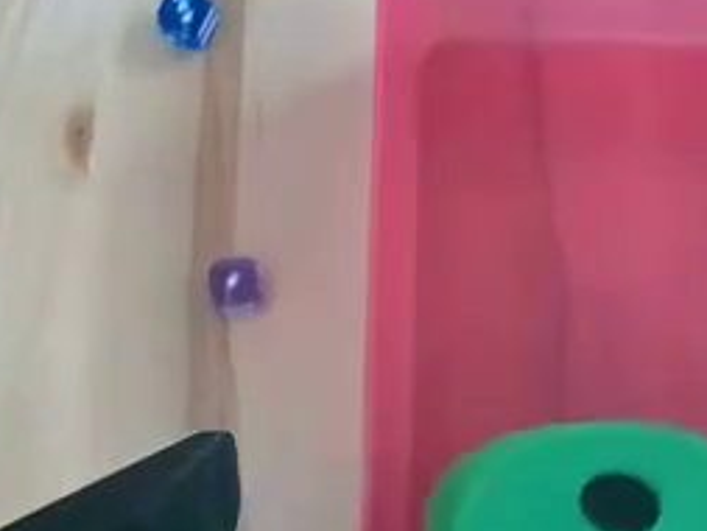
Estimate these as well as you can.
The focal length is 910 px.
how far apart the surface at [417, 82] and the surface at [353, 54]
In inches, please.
roughly 0.9 in
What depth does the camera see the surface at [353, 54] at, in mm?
302 mm or so.
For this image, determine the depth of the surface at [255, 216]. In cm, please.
Depth: 28.7 cm.
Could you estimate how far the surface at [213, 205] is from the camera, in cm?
Looks like 28.9 cm.
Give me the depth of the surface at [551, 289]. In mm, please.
It's about 275 mm away.
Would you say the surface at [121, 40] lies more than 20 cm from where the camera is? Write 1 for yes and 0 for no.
1
